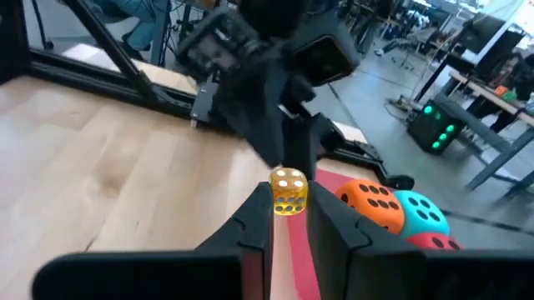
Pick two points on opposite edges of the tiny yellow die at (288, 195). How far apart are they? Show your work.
Actual size ≈ 1.9 cm
Endpoints: (288, 168), (288, 215)
Size in pixels = 215 - 168 = 47 px
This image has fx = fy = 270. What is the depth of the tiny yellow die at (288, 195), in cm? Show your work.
Depth = focal length × actual size / size in pixels = 270 × 1.9 / 47 = 10.9 cm
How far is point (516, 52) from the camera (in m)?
3.134
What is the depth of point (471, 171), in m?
3.158
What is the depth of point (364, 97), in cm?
392.9
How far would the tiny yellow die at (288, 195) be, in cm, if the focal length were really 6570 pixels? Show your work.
Depth = focal length × actual size / size in pixels = 6570 × 1.9 / 47 = 265.6 cm
